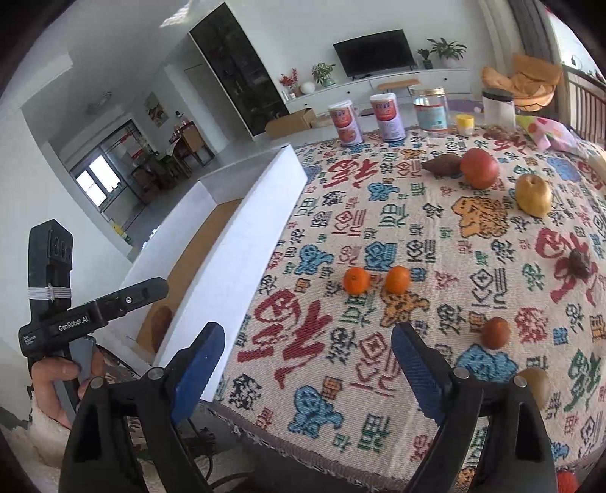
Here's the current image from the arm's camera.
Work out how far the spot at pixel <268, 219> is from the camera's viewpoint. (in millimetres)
386mm
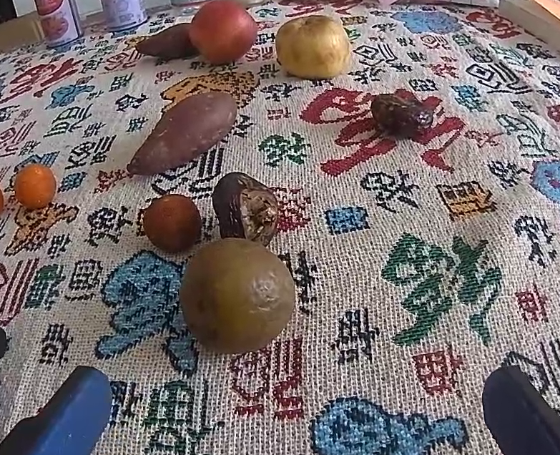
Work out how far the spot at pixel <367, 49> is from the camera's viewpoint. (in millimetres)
429mm
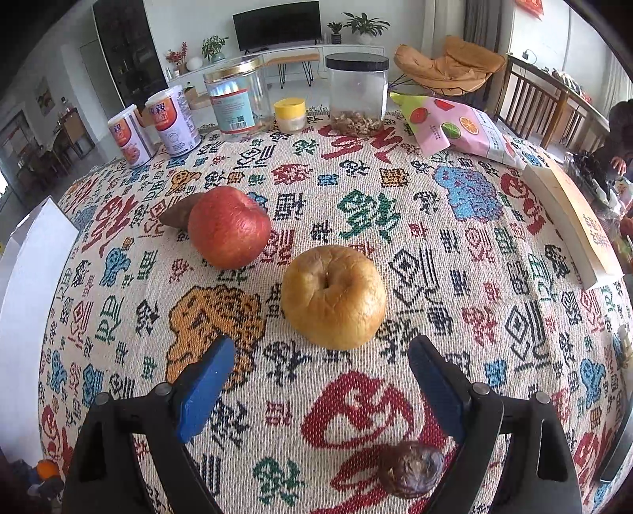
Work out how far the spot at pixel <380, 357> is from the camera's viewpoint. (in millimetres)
159mm
